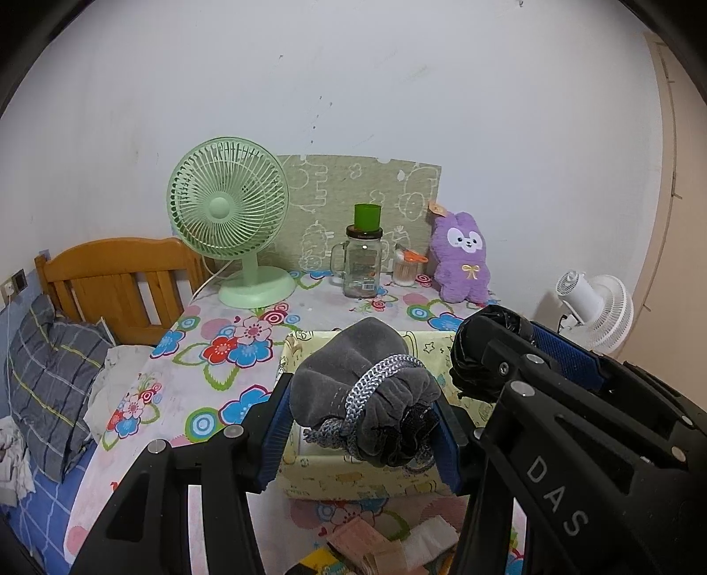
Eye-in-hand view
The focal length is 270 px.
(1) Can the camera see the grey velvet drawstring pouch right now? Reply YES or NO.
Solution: YES
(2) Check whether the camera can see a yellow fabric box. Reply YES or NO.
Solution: YES
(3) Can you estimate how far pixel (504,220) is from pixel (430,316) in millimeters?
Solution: The distance separating pixel (430,316) and pixel (504,220) is roughly 378 millimeters.
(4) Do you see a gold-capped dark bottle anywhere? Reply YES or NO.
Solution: NO
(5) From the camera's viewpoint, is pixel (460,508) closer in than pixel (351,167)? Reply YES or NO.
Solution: YES
